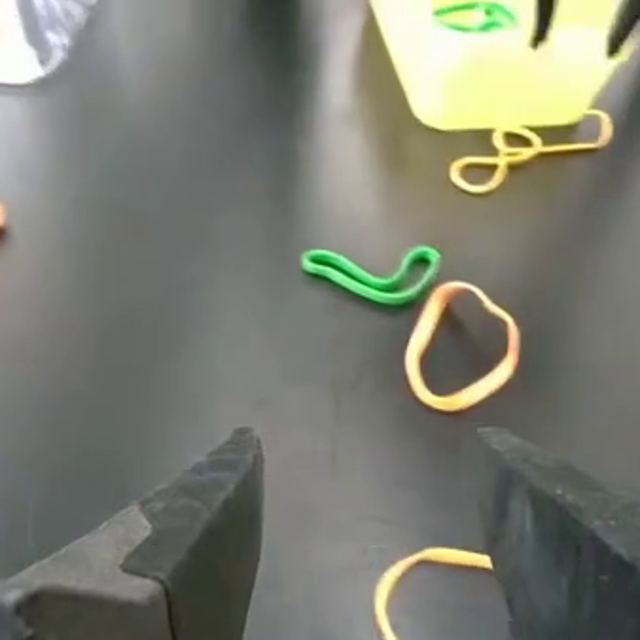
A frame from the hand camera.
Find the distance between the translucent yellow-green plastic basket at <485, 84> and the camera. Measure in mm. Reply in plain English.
Estimated at 349 mm.

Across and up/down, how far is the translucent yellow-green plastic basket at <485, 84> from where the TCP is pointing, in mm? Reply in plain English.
Move 86 mm right and 77 mm up to align with the translucent yellow-green plastic basket at <485, 84>.

